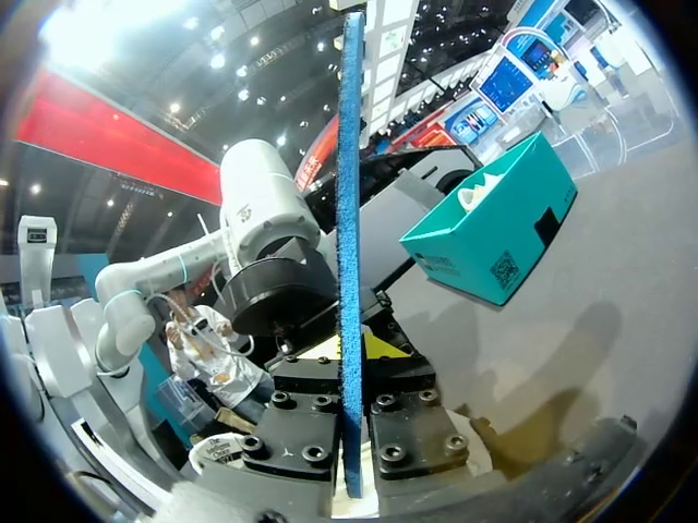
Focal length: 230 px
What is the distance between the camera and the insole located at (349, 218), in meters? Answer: 0.072 meters
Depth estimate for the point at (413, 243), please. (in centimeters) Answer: 49.5 centimeters
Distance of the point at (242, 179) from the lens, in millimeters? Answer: 237 millimeters
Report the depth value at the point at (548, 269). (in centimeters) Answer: 24.4 centimeters
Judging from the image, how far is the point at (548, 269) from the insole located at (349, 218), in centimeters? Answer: 33.0 centimeters
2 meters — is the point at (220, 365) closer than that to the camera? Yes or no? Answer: Yes
